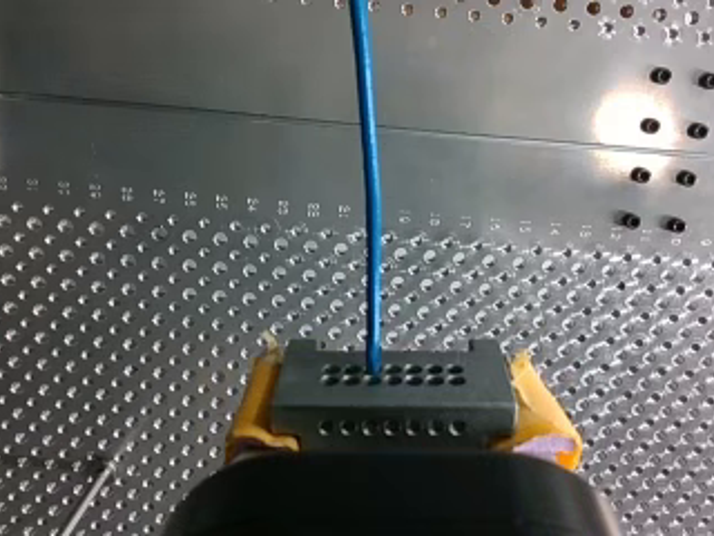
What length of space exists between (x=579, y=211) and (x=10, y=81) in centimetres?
36.5

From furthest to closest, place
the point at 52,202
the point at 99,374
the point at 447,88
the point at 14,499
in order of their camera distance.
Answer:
the point at 14,499 → the point at 99,374 → the point at 52,202 → the point at 447,88

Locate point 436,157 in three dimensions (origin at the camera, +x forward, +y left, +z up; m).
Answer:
(0.428, -0.051, 0.070)

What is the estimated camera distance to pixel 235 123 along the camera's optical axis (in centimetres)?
42.6

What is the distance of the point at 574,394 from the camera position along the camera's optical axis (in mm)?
473

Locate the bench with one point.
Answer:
[72,278]

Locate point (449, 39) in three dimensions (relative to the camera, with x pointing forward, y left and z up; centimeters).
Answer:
(40.8, -5.6, 13.8)

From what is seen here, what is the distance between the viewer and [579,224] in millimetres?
438

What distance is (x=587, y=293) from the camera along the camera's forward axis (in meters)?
0.451

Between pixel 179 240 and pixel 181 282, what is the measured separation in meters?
0.029

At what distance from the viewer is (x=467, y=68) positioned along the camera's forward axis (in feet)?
1.354

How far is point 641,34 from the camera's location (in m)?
0.404

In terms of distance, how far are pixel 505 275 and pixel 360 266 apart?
98mm

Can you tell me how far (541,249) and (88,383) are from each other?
0.328 m

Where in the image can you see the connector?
(396, 380)

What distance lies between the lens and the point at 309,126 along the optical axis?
425 millimetres

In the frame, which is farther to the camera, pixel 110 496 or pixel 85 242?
pixel 110 496

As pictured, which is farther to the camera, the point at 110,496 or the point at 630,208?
the point at 110,496

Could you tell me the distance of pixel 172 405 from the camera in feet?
1.585
